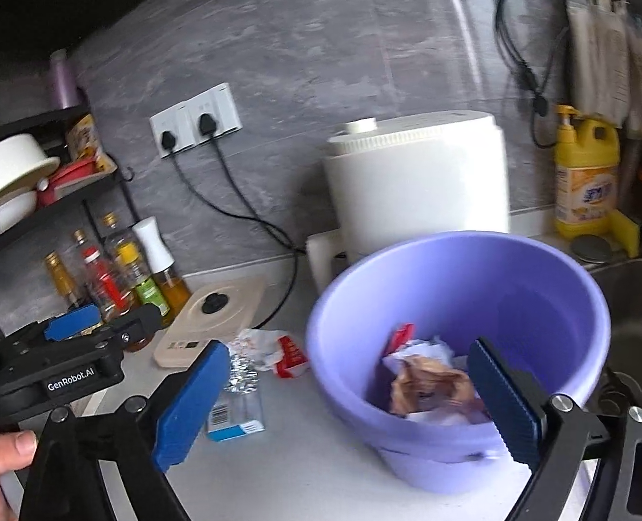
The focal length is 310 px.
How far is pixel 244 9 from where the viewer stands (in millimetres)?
373

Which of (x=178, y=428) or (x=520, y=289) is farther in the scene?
(x=520, y=289)

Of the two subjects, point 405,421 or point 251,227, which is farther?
point 251,227

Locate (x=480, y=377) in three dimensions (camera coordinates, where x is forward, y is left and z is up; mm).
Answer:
(90, -54, -41)

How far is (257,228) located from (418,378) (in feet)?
1.40

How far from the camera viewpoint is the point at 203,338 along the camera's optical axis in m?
0.46

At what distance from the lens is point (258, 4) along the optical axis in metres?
0.37

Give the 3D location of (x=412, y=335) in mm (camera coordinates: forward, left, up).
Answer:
(282, -87, -73)

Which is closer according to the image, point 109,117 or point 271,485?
point 271,485

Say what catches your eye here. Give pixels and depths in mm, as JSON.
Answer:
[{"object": "lilac plastic bucket", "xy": [452, 269], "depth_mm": 256}]

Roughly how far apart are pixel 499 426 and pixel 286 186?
0.50 metres

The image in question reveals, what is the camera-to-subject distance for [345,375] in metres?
0.21

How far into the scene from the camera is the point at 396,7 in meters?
0.35

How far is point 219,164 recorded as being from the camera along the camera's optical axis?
51.4cm

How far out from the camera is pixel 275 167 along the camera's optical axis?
0.51 m

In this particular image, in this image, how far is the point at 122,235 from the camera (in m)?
0.56

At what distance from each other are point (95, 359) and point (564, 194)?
0.61 meters

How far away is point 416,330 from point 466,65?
1.366 ft
